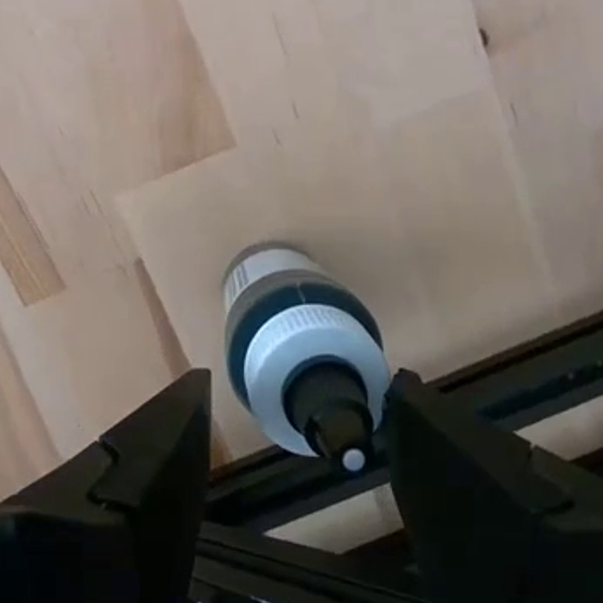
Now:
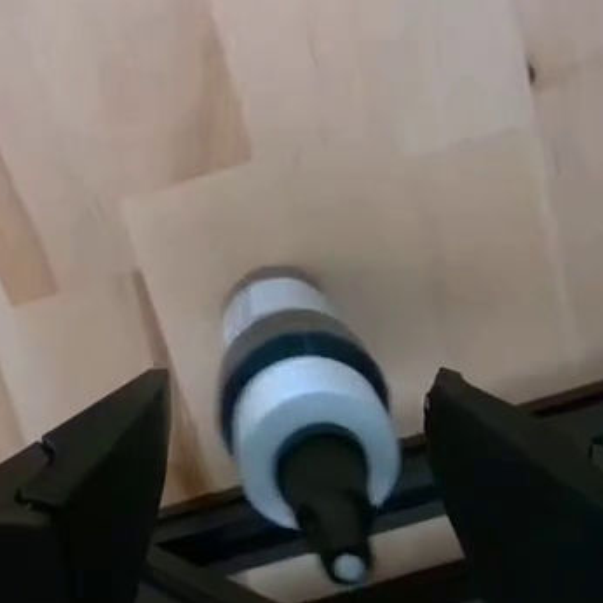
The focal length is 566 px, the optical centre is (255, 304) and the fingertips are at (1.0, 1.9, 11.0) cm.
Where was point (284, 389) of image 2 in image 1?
[282, 333]
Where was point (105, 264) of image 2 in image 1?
[107, 257]
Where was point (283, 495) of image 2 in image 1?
[293, 424]
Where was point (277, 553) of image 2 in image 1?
[313, 504]
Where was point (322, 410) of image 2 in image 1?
[318, 344]
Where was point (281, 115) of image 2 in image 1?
[258, 100]
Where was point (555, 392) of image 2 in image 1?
[539, 335]
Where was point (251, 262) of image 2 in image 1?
[243, 240]
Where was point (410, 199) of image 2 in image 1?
[384, 166]
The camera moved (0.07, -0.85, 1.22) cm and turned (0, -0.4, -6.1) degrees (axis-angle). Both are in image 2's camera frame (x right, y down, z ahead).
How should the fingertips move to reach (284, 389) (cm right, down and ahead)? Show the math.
Match in image 1: (282, 333)
Lens distortion: small
With the camera's turn undone = (282, 333) rotated by (0, 0.4, 6.1) degrees = (283, 336)
Disparity in y = 336 - 389 = -53 px
Pixels from centre = 336 - 304 = 32 px
Depth = (focal length * move down - pixels from centre * move ahead) / disparity = (566 * (-0.85) - 32 * 1.22) / (-53) = (-481.1 - 39.04) / (-53) = -520.14 / (-53) = 9.8 cm
Right of the camera = (x - centre x) * depth / focal length = (284 - 255) * 9.8 / 566 = 0.5 cm
Down from the camera = (y - centre y) * depth / focal length = (389 - 304) * 9.8 / 566 = 1.5 cm
From the fingertips = (right, down, depth) - fingertips = (0.5, 1.5, 9.8) - (1.0, 1.9, 11.0) = (-0.5, -0.4, -1.2) cm
Between the fingers? yes
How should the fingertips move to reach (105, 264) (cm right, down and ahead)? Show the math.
Match in image 1: (107, 257)
Lens distortion: small
With the camera's turn undone = (107, 257) rotated by (0, 0.4, 6.1) degrees = (117, 242)
Disparity in y = 242 - 264 = -22 px
Pixels from centre = 242 - 304 = -62 px
Depth = (focal length * move down - pixels from centre * move ahead) / disparity = (566 * (-0.85) - (-62) * 1.22) / (-22) = (-481.1 - (-75.64)) / (-22) = -405.46 / (-22) = 18.4 cm
Right of the camera = (x - centre x) * depth / focal length = (105 - 255) * 18.4 / 566 = -4.9 cm
Down from the camera = (y - centre y) * depth / focal length = (264 - 304) * 18.4 / 566 = -1.3 cm
From the fingertips = (right, down, depth) - fingertips = (-4.9, -1.3, 18.4) - (1.0, 1.9, 11.0) = (-5.9, -3.2, 7.4) cm
Between the fingers? no
